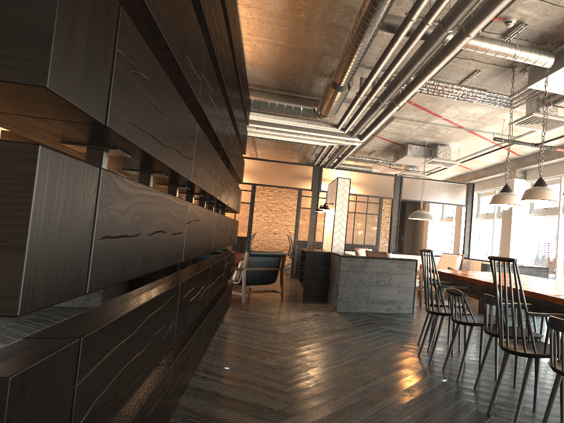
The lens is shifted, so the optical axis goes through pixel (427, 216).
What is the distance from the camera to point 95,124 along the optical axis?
1.04 metres

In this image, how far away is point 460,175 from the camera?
43.0 ft

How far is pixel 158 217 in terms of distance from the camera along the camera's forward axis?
64.2 inches

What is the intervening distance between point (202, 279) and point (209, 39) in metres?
1.46

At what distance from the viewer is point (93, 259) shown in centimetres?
105

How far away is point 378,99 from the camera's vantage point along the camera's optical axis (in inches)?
215

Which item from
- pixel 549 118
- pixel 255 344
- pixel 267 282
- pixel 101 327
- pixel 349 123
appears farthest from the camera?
pixel 267 282

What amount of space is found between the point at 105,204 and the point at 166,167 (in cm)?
70

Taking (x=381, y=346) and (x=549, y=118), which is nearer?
(x=381, y=346)

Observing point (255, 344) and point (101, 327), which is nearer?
point (101, 327)

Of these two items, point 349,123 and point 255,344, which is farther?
point 349,123

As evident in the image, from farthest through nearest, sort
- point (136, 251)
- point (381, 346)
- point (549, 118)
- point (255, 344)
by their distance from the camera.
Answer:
point (549, 118) > point (381, 346) > point (255, 344) > point (136, 251)

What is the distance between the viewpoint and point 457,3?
10.4ft

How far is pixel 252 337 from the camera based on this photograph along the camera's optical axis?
4692 millimetres

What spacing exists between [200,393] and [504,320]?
2.05m

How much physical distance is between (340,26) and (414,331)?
139 inches

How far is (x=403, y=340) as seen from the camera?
5045mm

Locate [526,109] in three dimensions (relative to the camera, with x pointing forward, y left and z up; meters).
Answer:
(5.96, -1.28, 1.38)

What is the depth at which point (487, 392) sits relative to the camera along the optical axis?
11.2 ft

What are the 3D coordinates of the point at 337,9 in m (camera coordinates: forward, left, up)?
(4.08, 0.80, 1.84)

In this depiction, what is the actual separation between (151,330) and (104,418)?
482 mm

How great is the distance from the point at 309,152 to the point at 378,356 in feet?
19.6

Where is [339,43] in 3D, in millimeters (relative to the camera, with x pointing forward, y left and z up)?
(4796, 924, 1804)
